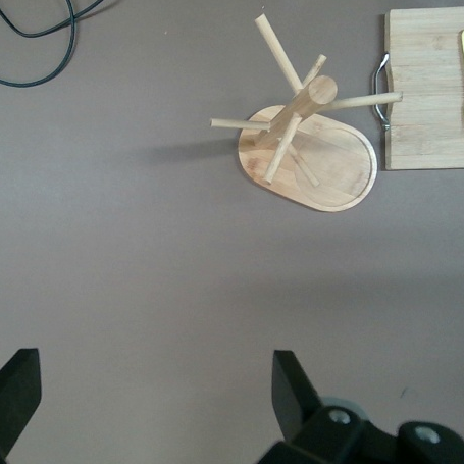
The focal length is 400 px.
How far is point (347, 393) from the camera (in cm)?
63.7
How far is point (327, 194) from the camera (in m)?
0.613
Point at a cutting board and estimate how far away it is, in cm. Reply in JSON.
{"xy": [429, 137], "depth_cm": 59.7}
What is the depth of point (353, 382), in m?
0.636
